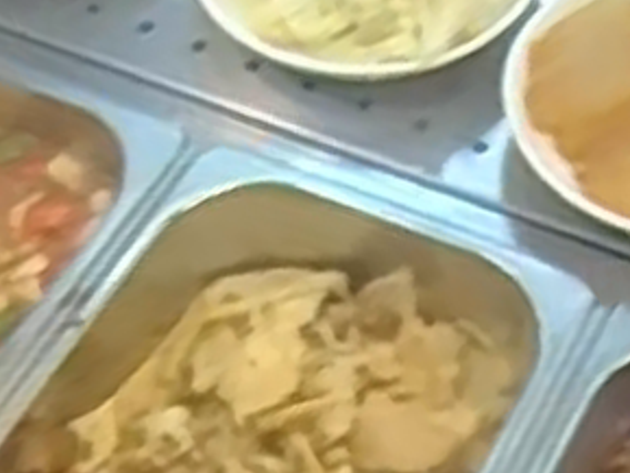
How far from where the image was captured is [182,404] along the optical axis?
60.7cm

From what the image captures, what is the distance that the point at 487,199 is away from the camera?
63.8 cm

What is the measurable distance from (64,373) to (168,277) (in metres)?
0.06

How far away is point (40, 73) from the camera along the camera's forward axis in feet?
2.27

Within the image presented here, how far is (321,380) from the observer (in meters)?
0.59

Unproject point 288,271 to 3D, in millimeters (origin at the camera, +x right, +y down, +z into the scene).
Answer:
(-10, 14, 631)

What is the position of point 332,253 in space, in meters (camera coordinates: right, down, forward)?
(0.007, 0.007, 0.635)

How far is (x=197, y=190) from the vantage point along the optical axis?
62.5 cm

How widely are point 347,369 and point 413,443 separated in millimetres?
38

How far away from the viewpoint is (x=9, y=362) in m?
0.59

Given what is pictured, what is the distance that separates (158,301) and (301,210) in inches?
2.61

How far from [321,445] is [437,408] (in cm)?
5.7

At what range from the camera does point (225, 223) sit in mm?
629

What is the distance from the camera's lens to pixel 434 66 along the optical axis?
631mm

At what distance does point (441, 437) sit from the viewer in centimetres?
59.9

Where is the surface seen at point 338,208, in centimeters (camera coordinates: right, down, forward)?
(1.0, -1.1, 63.0)
